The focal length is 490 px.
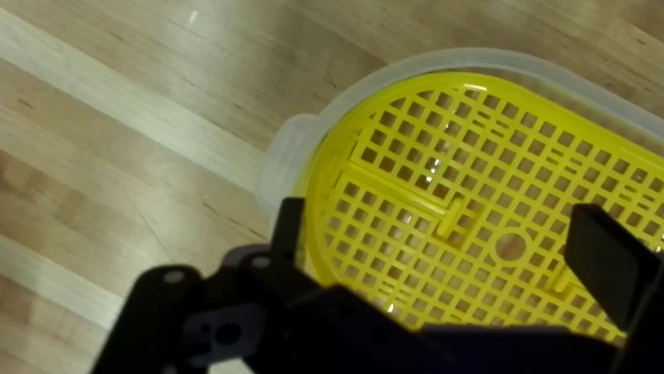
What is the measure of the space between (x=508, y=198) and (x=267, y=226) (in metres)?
0.14

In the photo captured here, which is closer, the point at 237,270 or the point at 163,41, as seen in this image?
the point at 237,270

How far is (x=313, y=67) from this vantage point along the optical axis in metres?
0.27

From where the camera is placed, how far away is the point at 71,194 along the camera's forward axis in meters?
0.31

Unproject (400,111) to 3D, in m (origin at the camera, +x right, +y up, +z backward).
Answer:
(0.036, 0.040, -0.254)

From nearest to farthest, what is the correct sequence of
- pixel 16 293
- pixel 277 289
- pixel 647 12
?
pixel 277 289 → pixel 647 12 → pixel 16 293

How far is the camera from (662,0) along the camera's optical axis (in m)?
0.24

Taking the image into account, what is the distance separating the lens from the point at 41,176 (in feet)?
1.01

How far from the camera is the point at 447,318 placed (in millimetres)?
280

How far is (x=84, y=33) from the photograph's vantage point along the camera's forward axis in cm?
28.2

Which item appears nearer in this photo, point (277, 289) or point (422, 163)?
point (277, 289)

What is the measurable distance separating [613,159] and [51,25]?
0.32 metres

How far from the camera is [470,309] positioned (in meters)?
0.28

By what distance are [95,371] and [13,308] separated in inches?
12.02

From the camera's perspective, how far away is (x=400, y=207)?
267mm

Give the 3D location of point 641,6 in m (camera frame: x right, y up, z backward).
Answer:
(0.161, 0.094, -0.245)

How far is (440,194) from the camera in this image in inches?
10.45

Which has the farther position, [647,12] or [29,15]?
[29,15]

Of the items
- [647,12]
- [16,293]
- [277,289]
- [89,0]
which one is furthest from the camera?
[16,293]

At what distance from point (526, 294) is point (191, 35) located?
0.24 m

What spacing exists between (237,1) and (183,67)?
1.92 inches

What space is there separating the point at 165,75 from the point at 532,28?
0.20 m

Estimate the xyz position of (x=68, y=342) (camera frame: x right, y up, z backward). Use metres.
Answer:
(-0.174, -0.103, -0.335)
